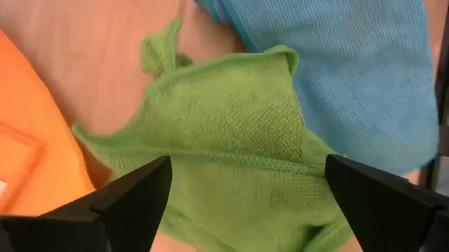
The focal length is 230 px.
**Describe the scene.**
A crumpled green cloth lies between two dark gripper fingers on a light brownish-pink surface. A blue cloth is partly in view at the upper right, and something bright orange is at the left edge.

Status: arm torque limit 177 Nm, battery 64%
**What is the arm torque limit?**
177 Nm

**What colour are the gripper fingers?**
They are black.

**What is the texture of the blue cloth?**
It has a fine ribbed texture.

